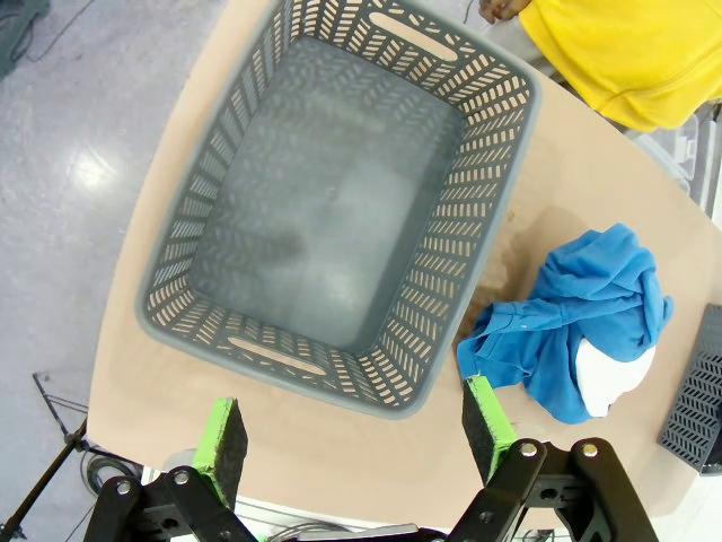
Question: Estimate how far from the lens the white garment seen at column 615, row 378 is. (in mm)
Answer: 383 mm.

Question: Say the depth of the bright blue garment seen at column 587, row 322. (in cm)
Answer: 36.6 cm.

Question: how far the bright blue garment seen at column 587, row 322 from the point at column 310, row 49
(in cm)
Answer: 38.9 cm.

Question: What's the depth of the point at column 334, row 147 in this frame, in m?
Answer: 0.381 m.

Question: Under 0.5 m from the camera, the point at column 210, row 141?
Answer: Yes.

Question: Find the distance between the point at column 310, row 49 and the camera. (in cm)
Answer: 36.2 cm.

